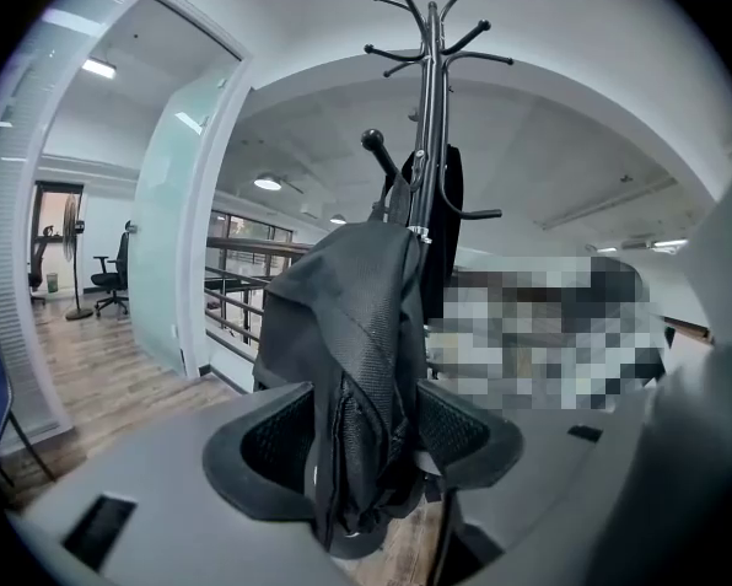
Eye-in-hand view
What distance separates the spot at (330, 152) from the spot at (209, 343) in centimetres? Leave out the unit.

367

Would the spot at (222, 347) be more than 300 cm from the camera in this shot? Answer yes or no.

No.

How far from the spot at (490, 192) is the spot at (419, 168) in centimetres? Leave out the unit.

478

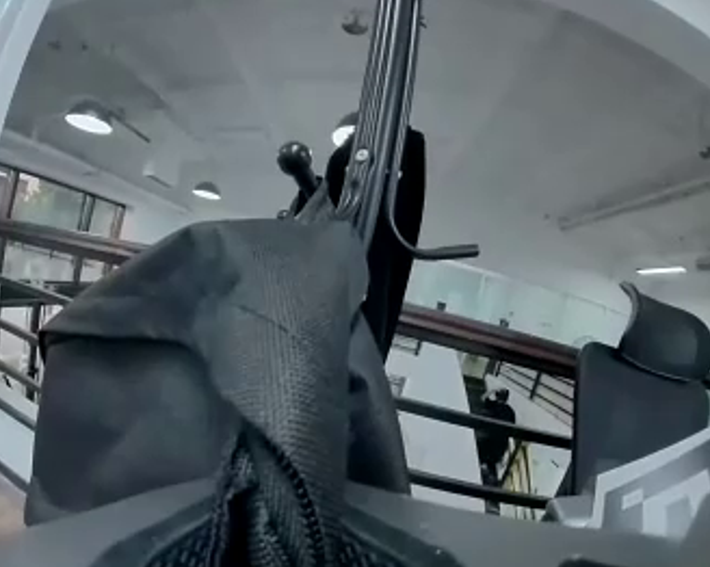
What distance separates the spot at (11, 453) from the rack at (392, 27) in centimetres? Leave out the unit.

163

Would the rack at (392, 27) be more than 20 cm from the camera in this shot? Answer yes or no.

Yes.

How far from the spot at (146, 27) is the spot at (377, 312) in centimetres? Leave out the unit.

370

